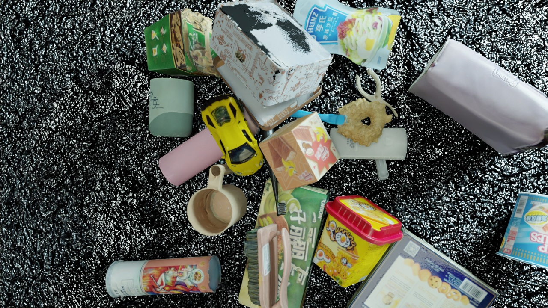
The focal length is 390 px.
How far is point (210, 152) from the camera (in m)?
0.708
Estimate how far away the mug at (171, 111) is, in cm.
76.3
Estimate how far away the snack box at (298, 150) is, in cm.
67.3
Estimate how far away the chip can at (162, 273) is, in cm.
77.2
